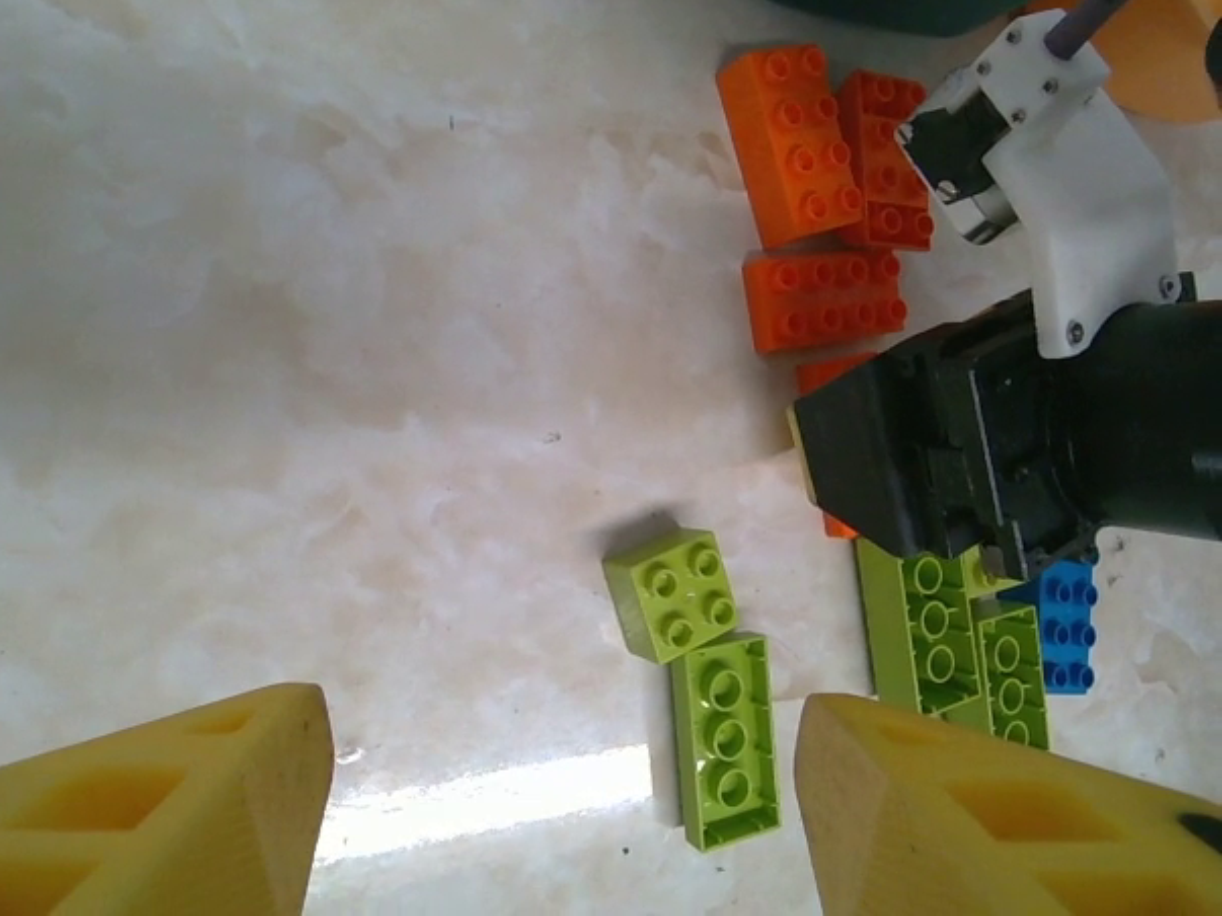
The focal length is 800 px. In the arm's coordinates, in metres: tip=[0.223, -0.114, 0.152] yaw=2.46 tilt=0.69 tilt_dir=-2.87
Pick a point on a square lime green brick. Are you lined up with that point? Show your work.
Square lime green brick: at (671, 596)
Spot straight below the gripper: (346, 598)
Gap right in the image ≈ 0.091 m
Gap up in the image ≈ -0.001 m
Image right, in the arm's axes = (cos(yaw), sin(yaw)) = (cos(2.46), sin(2.46)) = (-0.777, 0.630)
Image up, in the arm's axes = (-sin(yaw), cos(yaw)) = (-0.630, -0.777)
Move = gap right · image right + gap up · image up = 0.091 · (-0.777, 0.630) + (-0.001) · (-0.630, -0.777) = (-0.070, 0.058) m
New position = tip + move = (0.223, -0.114) + (-0.070, 0.058) = (0.153, -0.056) m
Distance to move = √((-0.070)² + 0.058²) = 0.091 m
Lined up (within 0.02 m)? 0.091 ≥ 0.02, so no
